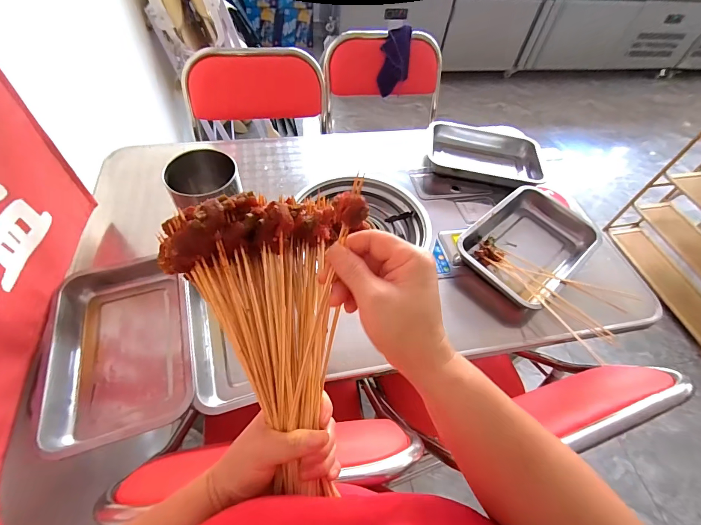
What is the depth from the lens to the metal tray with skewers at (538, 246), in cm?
82.0
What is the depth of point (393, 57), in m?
1.149
